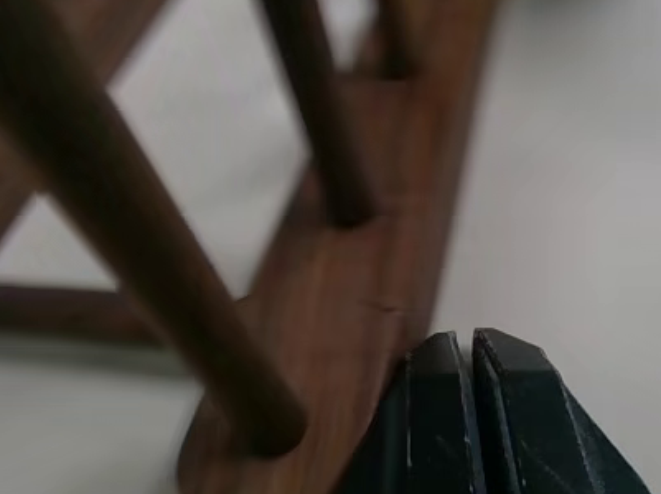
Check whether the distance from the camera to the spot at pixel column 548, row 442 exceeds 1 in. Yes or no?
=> Yes.
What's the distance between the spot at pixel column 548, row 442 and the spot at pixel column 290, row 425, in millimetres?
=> approx 31 mm
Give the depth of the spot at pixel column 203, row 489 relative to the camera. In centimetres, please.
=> Estimated at 8 cm.
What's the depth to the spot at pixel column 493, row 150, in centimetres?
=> Roughly 13 cm.
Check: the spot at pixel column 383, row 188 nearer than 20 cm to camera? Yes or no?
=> Yes.
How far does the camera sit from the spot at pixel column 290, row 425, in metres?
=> I'd estimate 0.08 m.
